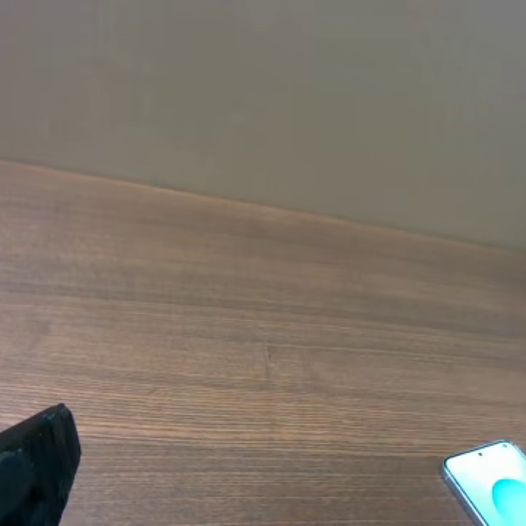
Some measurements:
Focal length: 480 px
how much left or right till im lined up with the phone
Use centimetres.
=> right by 12.1
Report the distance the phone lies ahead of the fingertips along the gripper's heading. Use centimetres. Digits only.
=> 15.5
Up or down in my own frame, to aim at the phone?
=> down
